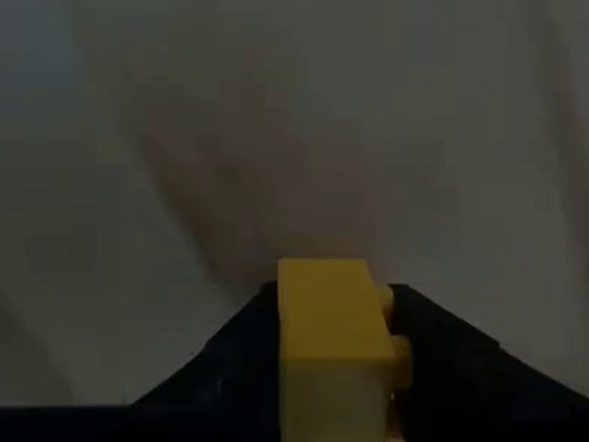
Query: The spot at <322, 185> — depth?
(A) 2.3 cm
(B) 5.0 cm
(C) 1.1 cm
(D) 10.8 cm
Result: (D)
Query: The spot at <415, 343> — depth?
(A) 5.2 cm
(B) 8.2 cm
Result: (B)
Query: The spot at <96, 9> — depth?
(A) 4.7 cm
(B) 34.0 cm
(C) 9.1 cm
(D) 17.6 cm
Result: (C)
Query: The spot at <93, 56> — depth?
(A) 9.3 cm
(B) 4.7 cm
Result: (A)
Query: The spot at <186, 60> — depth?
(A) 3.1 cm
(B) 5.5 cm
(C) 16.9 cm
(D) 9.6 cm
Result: (D)
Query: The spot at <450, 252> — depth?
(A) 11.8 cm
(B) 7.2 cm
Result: (A)
